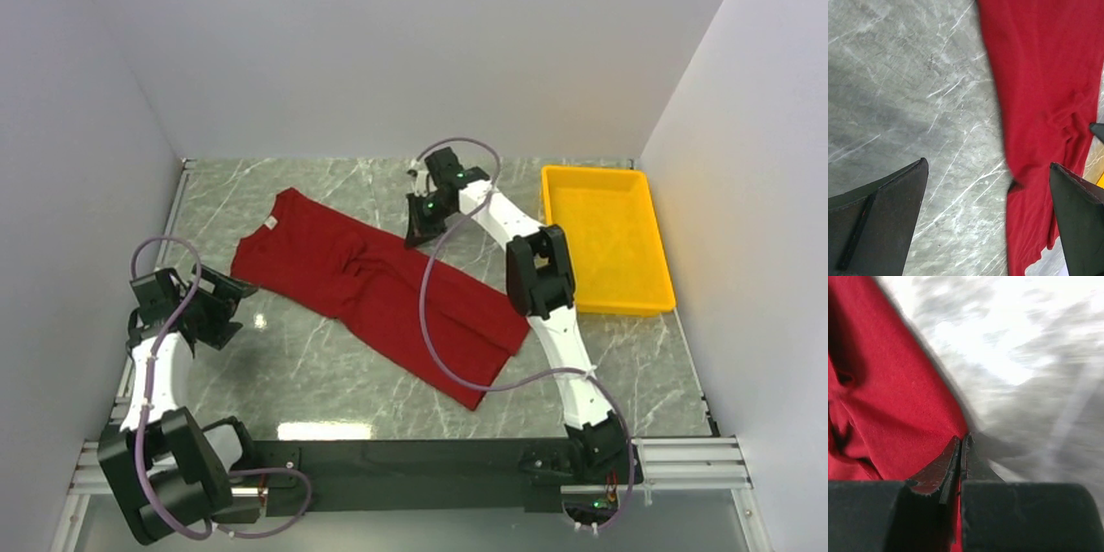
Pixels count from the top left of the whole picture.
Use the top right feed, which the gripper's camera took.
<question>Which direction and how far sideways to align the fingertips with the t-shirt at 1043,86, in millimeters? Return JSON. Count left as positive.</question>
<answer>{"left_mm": -66}</answer>
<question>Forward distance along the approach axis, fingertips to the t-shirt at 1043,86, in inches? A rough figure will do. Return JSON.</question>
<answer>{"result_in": 6}</answer>
